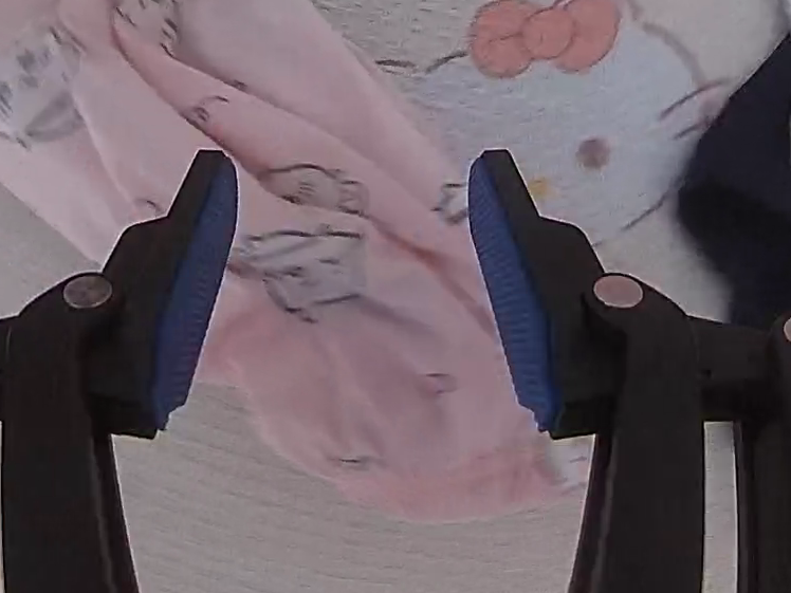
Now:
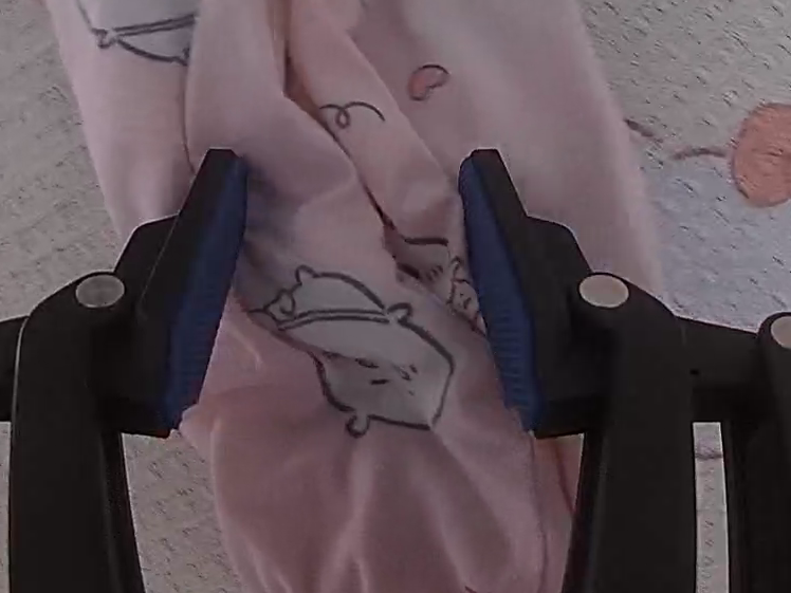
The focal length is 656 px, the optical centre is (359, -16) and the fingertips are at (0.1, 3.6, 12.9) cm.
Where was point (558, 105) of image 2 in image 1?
[325, 70]
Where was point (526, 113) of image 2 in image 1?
[304, 82]
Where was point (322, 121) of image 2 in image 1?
[191, 121]
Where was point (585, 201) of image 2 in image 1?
[367, 126]
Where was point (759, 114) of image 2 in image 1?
[482, 15]
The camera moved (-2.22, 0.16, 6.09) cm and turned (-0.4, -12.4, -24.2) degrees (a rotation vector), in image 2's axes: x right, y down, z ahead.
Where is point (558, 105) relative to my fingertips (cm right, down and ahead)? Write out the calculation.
Same point in image 1: (325, 70)
Lens distortion: too large to triangulate
Depth: about 13.4 cm
Right of the camera: about 4.3 cm
Down from the camera: about 2.6 cm
Offset = (right, down, depth) - fingertips = (4.3, 2.6, 13.4) - (0.1, 3.6, 12.9) = (4.2, -1.0, 0.5) cm
Would the fingertips close on that exact spot? maybe
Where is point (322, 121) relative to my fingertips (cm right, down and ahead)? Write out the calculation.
Same point in image 1: (191, 121)
Lens distortion: too large to triangulate
Depth: about 12.4 cm
Right of the camera = (x - centre x) * depth / focal length = (322 - 359) * 12.4 / 656 = -0.7 cm
Down from the camera = (y - centre y) * depth / focal length = (121 - (-16)) * 12.4 / 656 = 2.6 cm
Offset = (right, down, depth) - fingertips = (-0.7, 2.6, 12.4) - (0.1, 3.6, 12.9) = (-0.8, -1.0, -0.5) cm
Would the fingertips close on that exact spot? maybe
